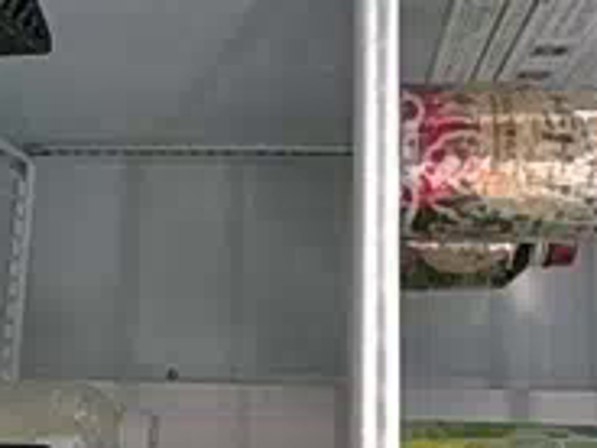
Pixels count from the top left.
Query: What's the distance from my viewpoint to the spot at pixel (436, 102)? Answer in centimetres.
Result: 27.4
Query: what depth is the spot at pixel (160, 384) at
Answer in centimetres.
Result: 57.7
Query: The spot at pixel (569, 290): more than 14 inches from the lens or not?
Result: yes
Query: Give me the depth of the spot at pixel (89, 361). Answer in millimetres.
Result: 600
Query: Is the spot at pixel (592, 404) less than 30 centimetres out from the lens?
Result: no
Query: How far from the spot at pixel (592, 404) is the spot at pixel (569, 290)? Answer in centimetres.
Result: 9.5
